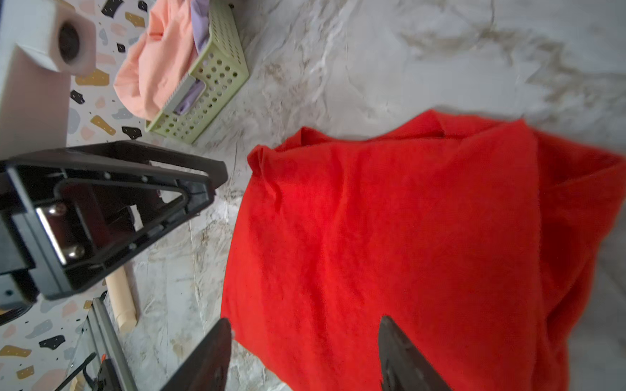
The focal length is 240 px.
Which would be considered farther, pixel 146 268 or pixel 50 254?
pixel 146 268

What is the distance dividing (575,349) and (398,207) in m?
0.113

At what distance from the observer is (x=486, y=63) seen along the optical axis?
19.6 cm

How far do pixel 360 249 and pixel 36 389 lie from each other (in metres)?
0.853

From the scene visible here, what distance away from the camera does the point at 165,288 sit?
15.47 inches

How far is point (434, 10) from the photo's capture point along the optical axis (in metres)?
0.235

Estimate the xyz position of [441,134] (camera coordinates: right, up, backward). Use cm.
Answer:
(10.0, 4.5, -19.2)

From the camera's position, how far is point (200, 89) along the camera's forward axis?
0.391 m

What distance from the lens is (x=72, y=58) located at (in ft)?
0.432

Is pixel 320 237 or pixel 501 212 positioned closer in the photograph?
pixel 501 212

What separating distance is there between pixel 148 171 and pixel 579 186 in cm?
22.8

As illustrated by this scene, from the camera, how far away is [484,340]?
13.2cm

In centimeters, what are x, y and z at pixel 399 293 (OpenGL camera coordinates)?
(5.7, -6.1, -16.2)

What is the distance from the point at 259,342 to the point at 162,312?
264 millimetres

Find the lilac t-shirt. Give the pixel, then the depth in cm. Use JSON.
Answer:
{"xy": [199, 29], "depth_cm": 35.2}

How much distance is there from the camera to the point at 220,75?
0.387 metres

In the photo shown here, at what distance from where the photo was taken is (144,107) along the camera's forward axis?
38.4 cm

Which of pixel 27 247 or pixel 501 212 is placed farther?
pixel 501 212
